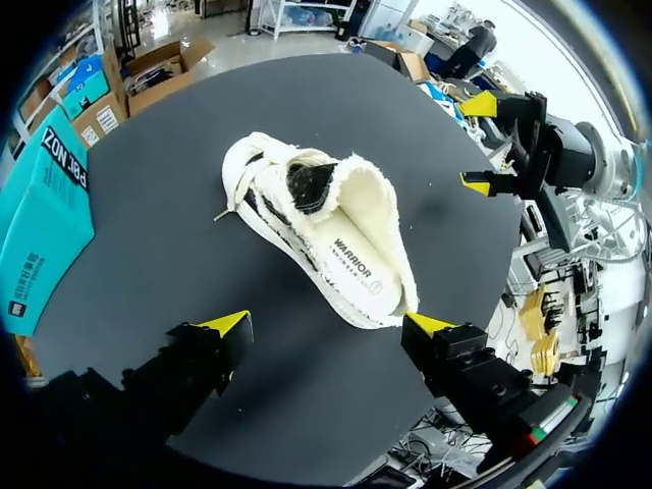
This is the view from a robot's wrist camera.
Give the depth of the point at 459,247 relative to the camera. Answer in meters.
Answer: 0.302
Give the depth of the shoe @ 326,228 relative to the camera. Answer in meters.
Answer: 0.236
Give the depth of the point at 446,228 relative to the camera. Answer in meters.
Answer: 0.306
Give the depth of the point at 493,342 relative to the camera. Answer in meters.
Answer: 1.174
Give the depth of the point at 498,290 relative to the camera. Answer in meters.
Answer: 0.302
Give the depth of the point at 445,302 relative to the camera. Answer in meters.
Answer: 0.262
